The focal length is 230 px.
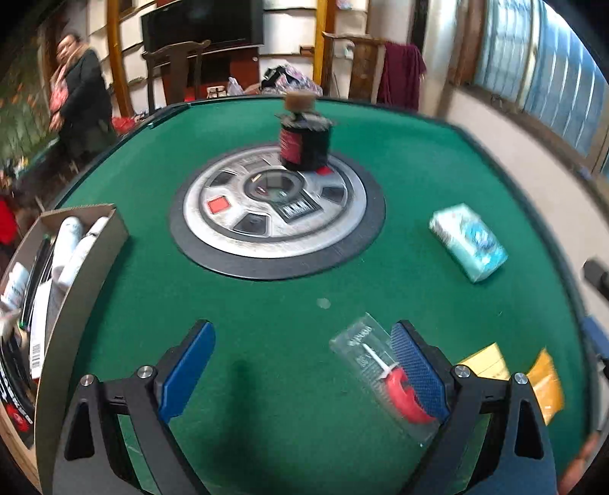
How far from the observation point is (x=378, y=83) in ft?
2.96

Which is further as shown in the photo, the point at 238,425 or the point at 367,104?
the point at 367,104

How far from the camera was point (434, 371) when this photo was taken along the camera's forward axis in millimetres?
68

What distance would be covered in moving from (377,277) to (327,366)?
3.08 inches

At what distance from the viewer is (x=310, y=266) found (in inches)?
6.93

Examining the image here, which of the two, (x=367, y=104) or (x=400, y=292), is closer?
(x=400, y=292)

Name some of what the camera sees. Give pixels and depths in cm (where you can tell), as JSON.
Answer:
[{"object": "clear packet", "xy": [376, 365]}, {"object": "tissue pack", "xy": [468, 241], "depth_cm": 17.4}, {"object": "green table", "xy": [266, 304], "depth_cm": 15.6}, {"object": "dark jar", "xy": [304, 142], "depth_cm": 22.7}, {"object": "cardboard box", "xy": [88, 274]}]

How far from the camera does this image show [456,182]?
0.28 metres

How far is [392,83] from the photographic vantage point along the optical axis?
839 millimetres

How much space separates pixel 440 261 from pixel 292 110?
0.21 m

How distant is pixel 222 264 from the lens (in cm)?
17.4

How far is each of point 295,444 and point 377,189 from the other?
9.74 inches

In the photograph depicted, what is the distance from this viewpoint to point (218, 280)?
166mm

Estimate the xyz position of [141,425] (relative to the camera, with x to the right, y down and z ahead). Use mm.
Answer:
(-44, 46, 39)

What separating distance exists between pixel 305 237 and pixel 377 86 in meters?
1.17

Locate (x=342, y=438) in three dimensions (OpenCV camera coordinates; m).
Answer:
(0.022, 0.103, 0.102)

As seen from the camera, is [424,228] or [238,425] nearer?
[238,425]

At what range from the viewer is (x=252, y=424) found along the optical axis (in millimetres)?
106
